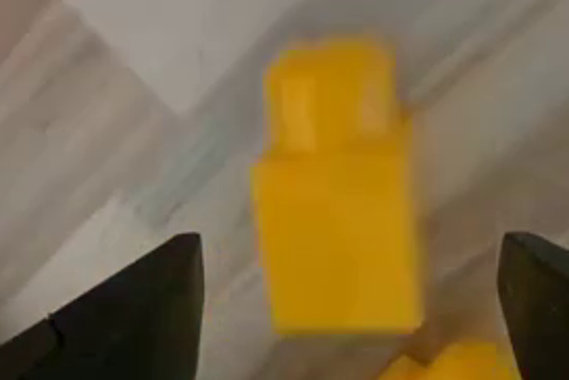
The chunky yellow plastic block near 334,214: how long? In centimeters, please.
It measures roughly 6.1 cm.
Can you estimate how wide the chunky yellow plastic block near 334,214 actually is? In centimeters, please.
I'd say 3.1 cm.
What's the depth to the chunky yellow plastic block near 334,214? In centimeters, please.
I'd estimate 13.5 cm.
